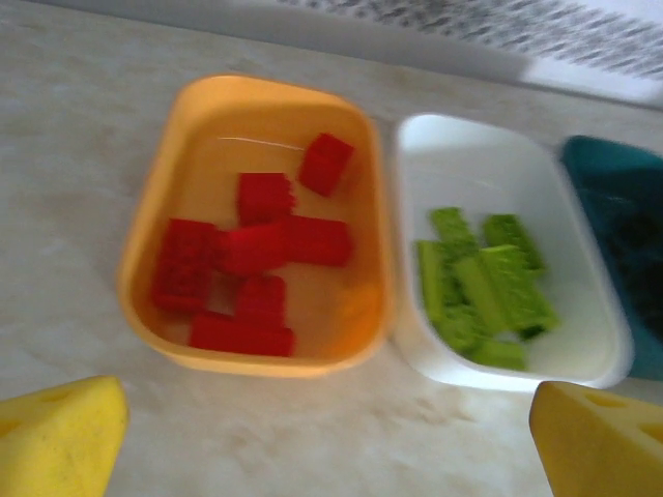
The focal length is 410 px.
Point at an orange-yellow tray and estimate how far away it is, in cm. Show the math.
Position in the image: (156, 198)
Endpoints: (136, 209), (389, 248)
Span in pixels = sqrt((389 - 136)^2 + (248 - 209)^2) = 256 px
True span: about 16.4 cm
Distance from the camera = focal length * true span / span in pixels = 410 * 16.4 / 256 = 26.3 cm
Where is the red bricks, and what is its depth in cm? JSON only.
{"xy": [259, 249], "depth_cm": 28.1}
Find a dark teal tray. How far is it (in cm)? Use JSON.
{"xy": [622, 176], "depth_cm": 44.7}
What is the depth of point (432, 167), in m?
0.42
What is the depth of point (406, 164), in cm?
40.7
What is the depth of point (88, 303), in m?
0.28
